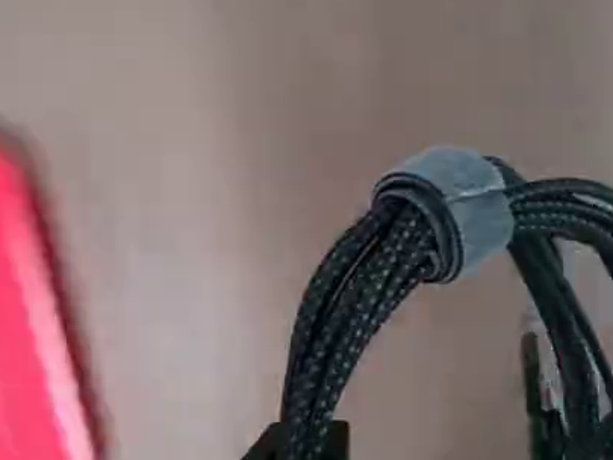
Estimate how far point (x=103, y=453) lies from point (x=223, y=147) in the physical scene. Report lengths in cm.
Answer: Roughly 23.1 centimetres.
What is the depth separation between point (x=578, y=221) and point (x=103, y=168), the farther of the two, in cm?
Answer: Roughly 25.1 centimetres.
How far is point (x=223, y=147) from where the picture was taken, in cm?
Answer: Roughly 39.5 centimetres.
